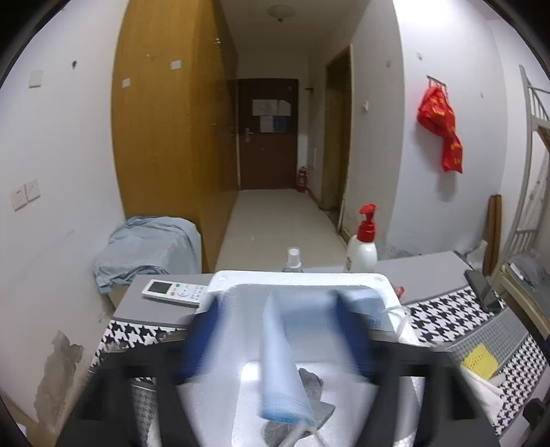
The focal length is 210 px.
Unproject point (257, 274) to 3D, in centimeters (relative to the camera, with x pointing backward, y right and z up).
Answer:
(-20.2, -1.9, -3.4)

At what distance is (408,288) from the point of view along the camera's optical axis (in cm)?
39.6

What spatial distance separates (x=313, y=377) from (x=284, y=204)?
298.5cm

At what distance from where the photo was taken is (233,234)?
225.6cm

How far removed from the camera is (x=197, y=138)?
46.63 inches

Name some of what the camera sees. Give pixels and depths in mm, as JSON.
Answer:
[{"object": "pale-floored corridor", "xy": [275, 224], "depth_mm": 2507}]

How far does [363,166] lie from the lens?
1602 mm

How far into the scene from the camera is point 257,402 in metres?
0.202

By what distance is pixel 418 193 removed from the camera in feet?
3.913

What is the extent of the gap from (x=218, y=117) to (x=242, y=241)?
127.9cm

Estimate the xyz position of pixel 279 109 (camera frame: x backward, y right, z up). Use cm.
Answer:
(-311.9, 4.6, 220.8)

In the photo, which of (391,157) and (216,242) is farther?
(216,242)

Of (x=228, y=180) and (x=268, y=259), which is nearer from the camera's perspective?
(x=268, y=259)

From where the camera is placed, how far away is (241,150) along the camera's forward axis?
11.225 ft

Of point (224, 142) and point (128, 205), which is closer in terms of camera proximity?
point (128, 205)

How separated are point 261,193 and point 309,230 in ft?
5.005

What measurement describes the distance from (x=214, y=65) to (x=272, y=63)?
2079mm

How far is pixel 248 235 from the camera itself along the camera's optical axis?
224.3cm
